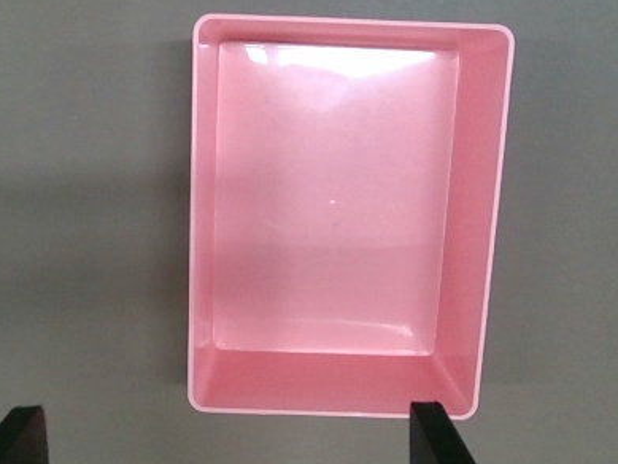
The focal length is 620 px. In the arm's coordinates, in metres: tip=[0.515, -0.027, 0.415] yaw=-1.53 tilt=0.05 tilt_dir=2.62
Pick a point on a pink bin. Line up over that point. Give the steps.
Pink bin: pixel (329, 218)
Going straight down, the gripper lands at: (264, 183)
Gap right in the image ≈ 0.061 m
Gap up in the image ≈ -0.034 m
Image right, in the arm's axes = (cos(yaw), sin(yaw)) = (cos(-1.53), sin(-1.53)) = (0.041, -0.999)
Image up, in the arm's axes = (-sin(yaw), cos(yaw)) = (0.999, 0.041)
Move = gap right · image right + gap up · image up = 0.061 · (0.041, -0.999) + (-0.034) · (0.999, 0.041) = (-0.031, -0.062) m
Target = tip + move = (0.515, -0.027) + (-0.031, -0.062) = (0.484, -0.089) m
Distance to move = √((-0.031)² + (-0.062)²) = 0.069 m
Lined up before the move (within 0.02 m)? 0.069 ≥ 0.02, so no
